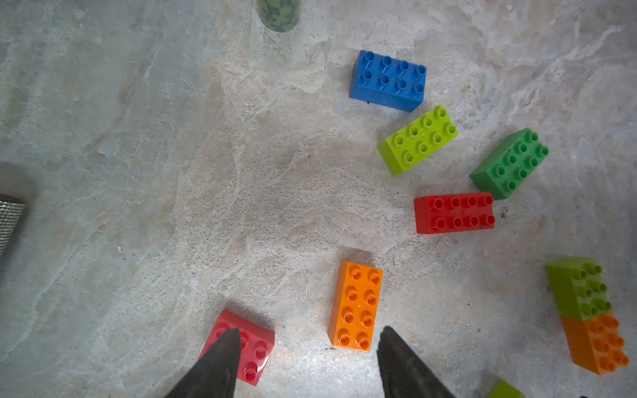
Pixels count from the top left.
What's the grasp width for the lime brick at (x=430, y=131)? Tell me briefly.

The lime brick at (x=430, y=131) measures 1.2 inches across.

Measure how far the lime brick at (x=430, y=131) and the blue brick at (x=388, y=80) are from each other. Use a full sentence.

A straight line from the lime brick at (x=430, y=131) to the blue brick at (x=388, y=80) would be 2.2 inches long.

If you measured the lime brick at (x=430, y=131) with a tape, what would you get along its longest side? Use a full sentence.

Along its longest axis, the lime brick at (x=430, y=131) measures 2.6 inches.

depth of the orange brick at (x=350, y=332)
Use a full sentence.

The orange brick at (x=350, y=332) appears at a camera distance of 6.8 inches.

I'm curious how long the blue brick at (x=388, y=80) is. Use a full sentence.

Lengthwise, the blue brick at (x=388, y=80) comes in at around 2.5 inches.

